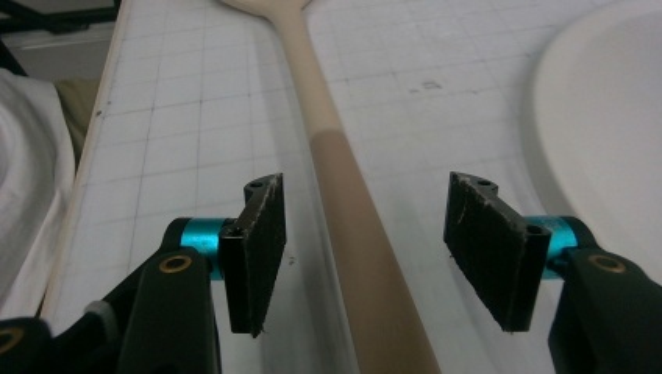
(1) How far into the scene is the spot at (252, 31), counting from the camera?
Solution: Approx. 19 cm
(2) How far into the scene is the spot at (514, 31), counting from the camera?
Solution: Approx. 18 cm
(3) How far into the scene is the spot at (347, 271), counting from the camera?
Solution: Approx. 11 cm
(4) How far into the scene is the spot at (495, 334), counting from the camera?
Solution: Approx. 11 cm
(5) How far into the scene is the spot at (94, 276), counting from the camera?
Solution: Approx. 12 cm
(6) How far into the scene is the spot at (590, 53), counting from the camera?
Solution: Approx. 16 cm
